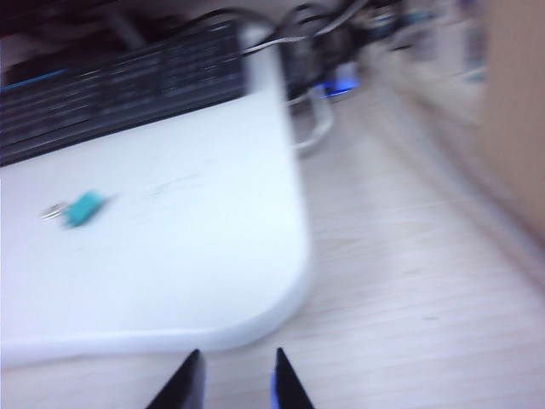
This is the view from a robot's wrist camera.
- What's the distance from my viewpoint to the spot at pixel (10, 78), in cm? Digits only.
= 48.7
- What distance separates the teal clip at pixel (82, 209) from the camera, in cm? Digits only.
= 26.8
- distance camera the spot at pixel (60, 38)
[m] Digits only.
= 0.508
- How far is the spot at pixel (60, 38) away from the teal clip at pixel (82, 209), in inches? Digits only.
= 14.1
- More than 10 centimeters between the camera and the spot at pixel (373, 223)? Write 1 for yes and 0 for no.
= 1
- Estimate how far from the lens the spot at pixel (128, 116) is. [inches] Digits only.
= 14.1
